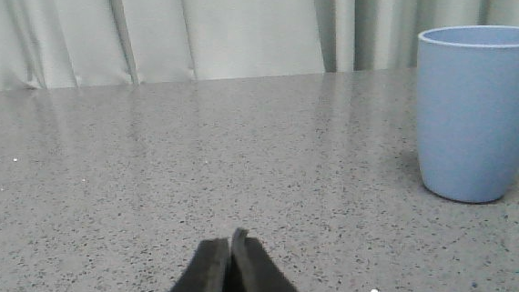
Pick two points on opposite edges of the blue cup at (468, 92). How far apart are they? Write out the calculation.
Physical size ≈ 12.2 cm
Edges: (468, 26), (468, 201)
Size in pixels = 201 − 26 = 175 px
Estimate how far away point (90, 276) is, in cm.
25.4
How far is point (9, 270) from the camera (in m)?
0.265
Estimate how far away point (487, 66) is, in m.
0.251
